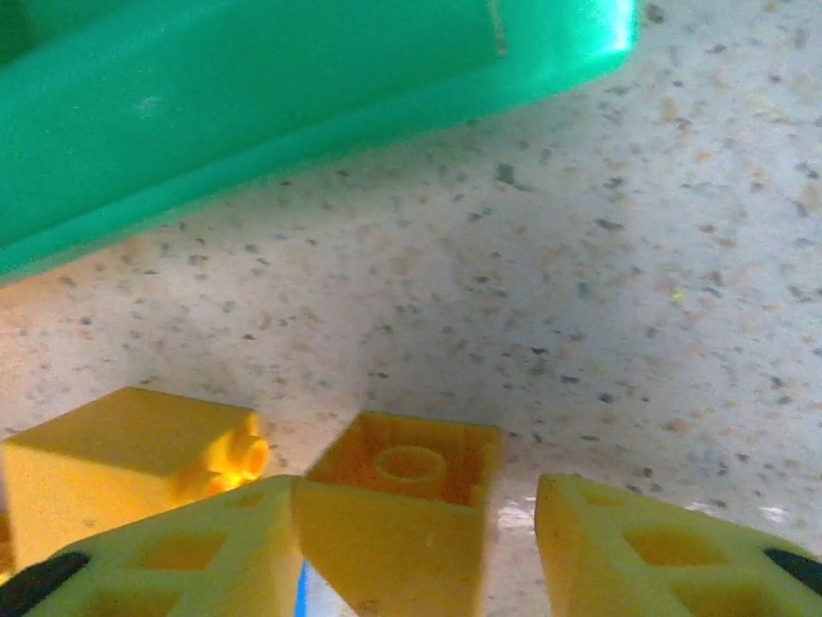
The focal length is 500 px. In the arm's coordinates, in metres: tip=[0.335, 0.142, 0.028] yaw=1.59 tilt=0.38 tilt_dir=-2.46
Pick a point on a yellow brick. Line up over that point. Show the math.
Yellow brick: pixel (398, 516)
Spot straight below the gripper: (420, 500)
Gap right in the picture ≈ 0.000 m
Gap up in the picture ≈ 0.006 m (measured in the arm's xy plane; from this camera angle, the point appears below the landing spot)
Picture right, in the arm's axes = (cos(yaw), sin(yaw)) = (cos(1.59), sin(1.59)) = (-0.019, 1.000)
Picture up, in the arm's axes = (-sin(yaw), cos(yaw)) = (-1.000, -0.019)
Move = gap right * picture right + gap up * picture up = 0.000 * (-0.019, 1.000) + 0.006 * (-1.000, -0.019) = (-0.006, 0.000) m
Target = tip + move = (0.335, 0.142) + (-0.006, 0.000) = (0.329, 0.142) m
Length of the move = sqrt((-0.006)^2 + 0.000^2) = 0.006 m
Lined up to begin with (within 0.02 m)? 0.006 < 0.02, so yes
